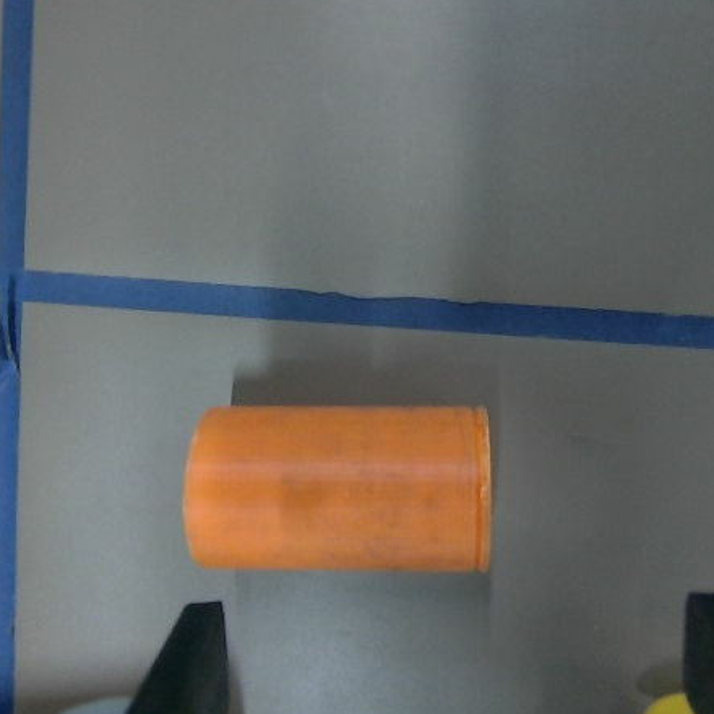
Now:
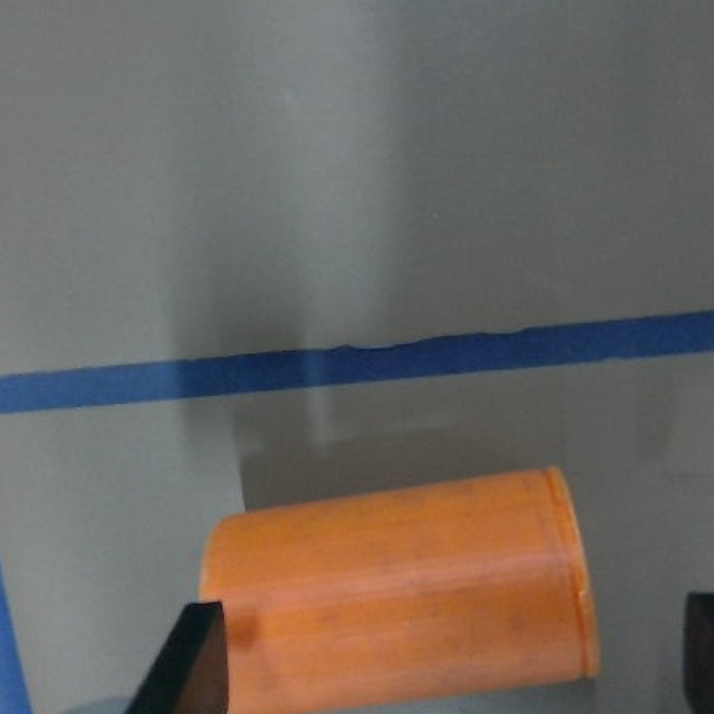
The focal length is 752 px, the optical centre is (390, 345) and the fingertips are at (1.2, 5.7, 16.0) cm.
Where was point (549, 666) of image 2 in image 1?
[449, 543]
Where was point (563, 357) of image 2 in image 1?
[504, 329]
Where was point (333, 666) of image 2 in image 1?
[281, 526]
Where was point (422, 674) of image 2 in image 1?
[350, 539]
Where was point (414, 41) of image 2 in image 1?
[445, 63]
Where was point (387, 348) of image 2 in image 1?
[367, 299]
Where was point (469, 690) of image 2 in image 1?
[385, 562]
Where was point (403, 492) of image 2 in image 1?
[359, 407]
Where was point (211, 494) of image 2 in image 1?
[206, 390]
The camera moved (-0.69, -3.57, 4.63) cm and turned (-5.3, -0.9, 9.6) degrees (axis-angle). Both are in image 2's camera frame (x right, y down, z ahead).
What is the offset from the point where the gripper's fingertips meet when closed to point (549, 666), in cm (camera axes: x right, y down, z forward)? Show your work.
Match in image 1: (449, 543)
Lens distortion: small
Without the rotation = (449, 543) rotated by (5.3, 0.9, -9.6) degrees = (486, 457)
Parallax in y = 457 - 666 = -209 px
Pixels from centre = 457 - 345 = 112 px
Depth = (focal length * move down - pixels from centre * move ahead) / parallax = (752 * (-3.57) - 112 * 4.63) / (-209) = (-2684.64 - 518.56) / (-209) = -3203.2 / (-209) = 15.3 cm
Right of the camera = (x - centre x) * depth / focal length = (549 - 390) * 15.3 / 752 = 3.2 cm
Down from the camera = (y - centre y) * depth / focal length = (666 - 345) * 15.3 / 752 = 6.5 cm
Offset = (right, down, depth) - fingertips = (3.2, 6.5, 15.3) - (1.2, 5.7, 16.0) = (2.0, 0.8, -0.7) cm
Between the fingers? yes
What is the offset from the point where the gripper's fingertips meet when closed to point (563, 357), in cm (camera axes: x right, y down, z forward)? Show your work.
Match in image 1: (504, 329)
Lens distortion: small
Without the rotation = (504, 329) rotated by (5.3, 0.9, -9.6) degrees = (507, 239)
Parallax in y = 239 - 357 = -118 px
Pixels from centre = 239 - 345 = -106 px
Depth = (focal length * move down - pixels from centre * move ahead) / parallax = (752 * (-3.57) - (-106) * 4.63) / (-118) = (-2684.64 - (-490.78)) / (-118) = -2193.86 / (-118) = 18.6 cm
Right of the camera = (x - centre x) * depth / focal length = (563 - 390) * 18.6 / 752 = 4.3 cm
Down from the camera = (y - centre y) * depth / focal length = (357 - 345) * 18.6 / 752 = 0.3 cm
Offset = (right, down, depth) - fingertips = (4.3, 0.3, 18.6) - (1.2, 5.7, 16.0) = (3.1, -5.4, 2.6) cm
Between the fingers? no
